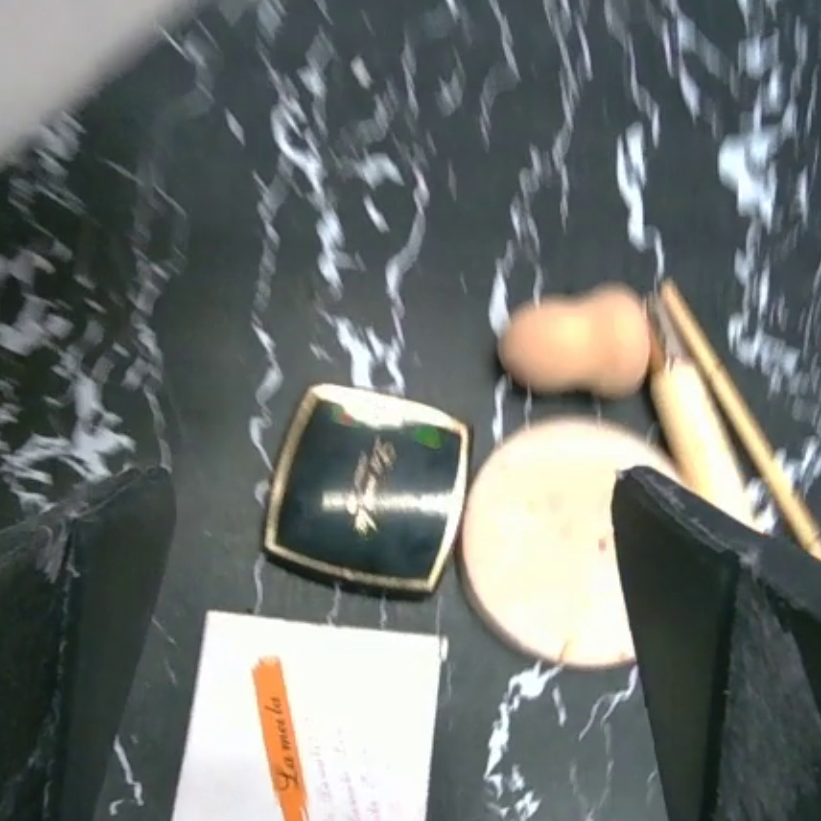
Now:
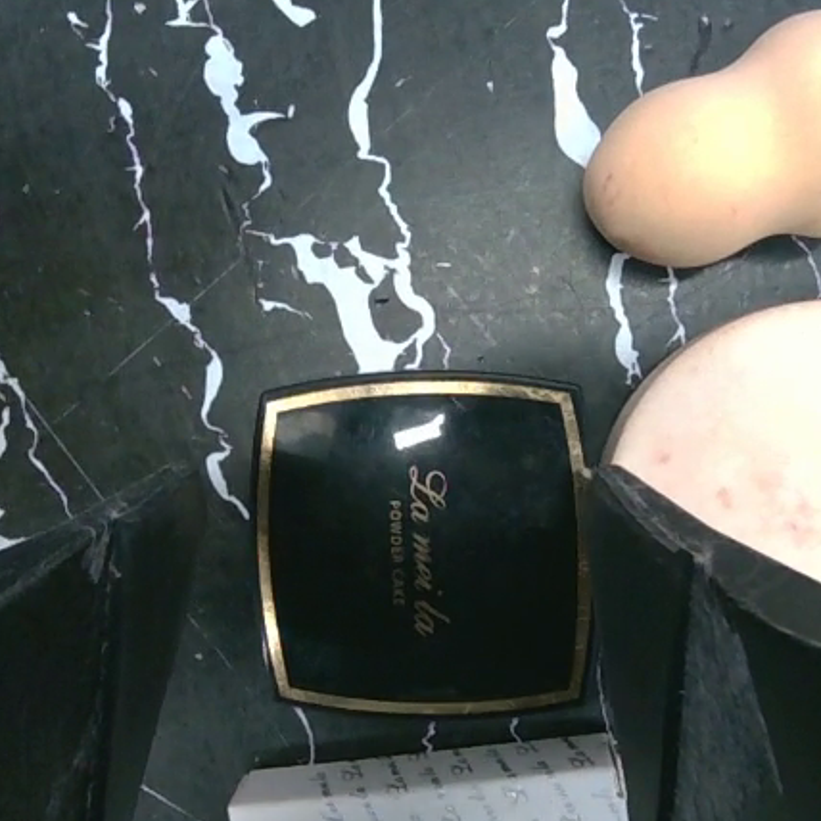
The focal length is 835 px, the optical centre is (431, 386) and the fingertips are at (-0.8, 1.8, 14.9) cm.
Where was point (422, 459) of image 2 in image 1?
[384, 436]
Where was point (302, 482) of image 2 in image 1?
[318, 430]
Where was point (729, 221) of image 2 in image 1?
[561, 366]
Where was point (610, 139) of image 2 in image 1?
[515, 322]
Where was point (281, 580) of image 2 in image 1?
[290, 482]
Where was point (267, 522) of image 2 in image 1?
[293, 449]
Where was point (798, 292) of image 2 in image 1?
[588, 419]
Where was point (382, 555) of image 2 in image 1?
[350, 482]
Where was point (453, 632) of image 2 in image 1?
[375, 534]
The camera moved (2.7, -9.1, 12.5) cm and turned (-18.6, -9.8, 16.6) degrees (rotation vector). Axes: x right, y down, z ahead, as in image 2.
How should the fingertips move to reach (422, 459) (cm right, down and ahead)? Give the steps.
In image 1: (384, 436)
Lens distortion: small
With the camera's turn undone = (384, 436) rotated by (18.6, 9.8, -16.6) degrees = (504, 153)
Shift in y = 153 - 459 = -306 px
Pixels from centre = 153 - 386 = -233 px
Depth = (focal length * move down - pixels from centre * move ahead) / shift = (835 * (-9.1) - (-233) * 12.5) / (-306) = (-7598.5 - (-2912.5)) / (-306) = -4686 / (-306) = 15.3 cm
Right of the camera = (x - centre x) * depth / focal length = (422 - 431) * 15.3 / 835 = -0.2 cm
Down from the camera = (y - centre y) * depth / focal length = (459 - 386) * 15.3 / 835 = 1.3 cm
Offset = (right, down, depth) - fingertips = (-0.2, 1.3, 15.3) - (-0.8, 1.8, 14.9) = (0.6, -0.5, 0.4) cm
If I closed now, would that point be between the fingertips? maybe
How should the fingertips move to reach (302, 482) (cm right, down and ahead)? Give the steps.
In image 1: (318, 430)
Lens distortion: small
With the camera's turn undone = (318, 430) rotated by (18.6, 9.8, -16.6) degrees = (437, 168)
Shift in y = 168 - 482 = -314 px
Pixels from centre = 168 - 386 = -218 px
Depth = (focal length * move down - pixels from centre * move ahead) / shift = (835 * (-9.1) - (-218) * 12.5) / (-314) = (-7598.5 - (-2725)) / (-314) = -4873.5 / (-314) = 15.5 cm
Right of the camera = (x - centre x) * depth / focal length = (302 - 431) * 15.5 / 835 = -2.4 cm
Down from the camera = (y - centre y) * depth / focal length = (482 - 386) * 15.5 / 835 = 1.8 cm
Offset = (right, down, depth) - fingertips = (-2.4, 1.8, 15.5) - (-0.8, 1.8, 14.9) = (-1.6, 0.0, 0.6) cm
If I closed now, would that point be between the fingertips? yes
